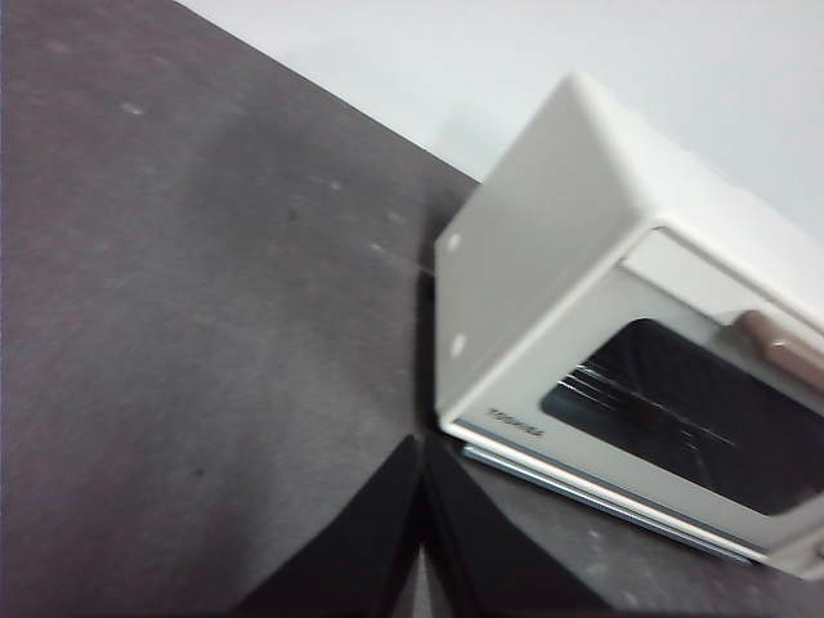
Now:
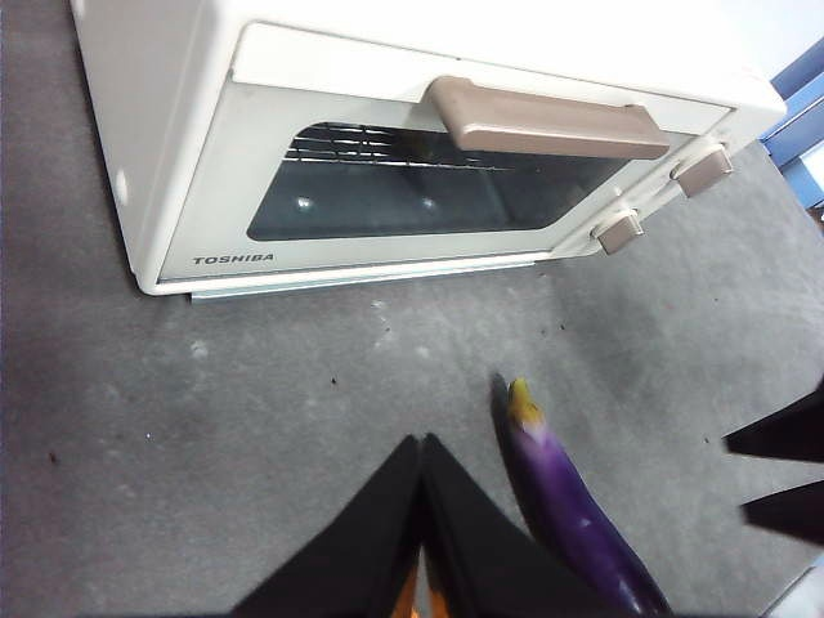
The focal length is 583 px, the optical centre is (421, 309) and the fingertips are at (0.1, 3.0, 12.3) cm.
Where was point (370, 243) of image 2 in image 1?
[614, 456]
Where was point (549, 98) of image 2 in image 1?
out of view
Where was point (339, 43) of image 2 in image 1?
[698, 260]
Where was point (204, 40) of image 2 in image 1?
[617, 231]
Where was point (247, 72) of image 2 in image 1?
[634, 261]
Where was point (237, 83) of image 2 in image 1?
[620, 267]
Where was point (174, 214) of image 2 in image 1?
[509, 358]
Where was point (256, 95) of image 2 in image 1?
[624, 282]
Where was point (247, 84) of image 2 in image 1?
[626, 270]
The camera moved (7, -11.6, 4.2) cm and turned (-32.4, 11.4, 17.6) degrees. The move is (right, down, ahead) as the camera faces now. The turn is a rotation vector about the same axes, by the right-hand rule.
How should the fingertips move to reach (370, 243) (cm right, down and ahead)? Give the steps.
In image 1: (614, 456)
Lens distortion: small
Corrected for the turn = (614, 456) rotated by (32.4, -11.4, -17.6) degrees = (479, 73)
Parallax in y = 73 - 243 = -170 px
Pixels from centre = 73 - 309 = -236 px
Depth = (focal length * move down - pixels from centre * move ahead) / parallax = (583 * (-11.6) - (-236) * 4.2) / (-170) = (-6762.8 - (-991.2)) / (-170) = -5771.6 / (-170) = 34.0 cm
Right of the camera = (x - centre x) * depth / focal length = (370 - 421) * 34.0 / 583 = -3.0 cm
Down from the camera = (y - centre y) * depth / focal length = (243 - 309) * 34.0 / 583 = -3.8 cm
From the fingertips = (right, down, depth) - fingertips = (-3.0, -3.8, 34.0) - (0.1, 3.0, 12.3) = (-3.1, -6.8, 21.7) cm
Is that point where the fingertips would close? no
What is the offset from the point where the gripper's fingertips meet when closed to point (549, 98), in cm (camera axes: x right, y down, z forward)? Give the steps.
In image 1: out of view, so can't triangulate
Depth by eye ≈ 24.9 cm
Right of the camera = (x - centre x) * depth / focal length = (549 - 421) * 24.9 / 583 = 5.5 cm
Down from the camera = (y - centre y) * depth / focal length = (98 - 309) * 24.9 / 583 = -9.0 cm
From the fingertips = (right, down, depth) - fingertips = (5.5, -9.0, 24.9) - (0.1, 3.0, 12.3) = (5.4, -12.0, 12.6) cm
Is that point where the fingertips would close? no
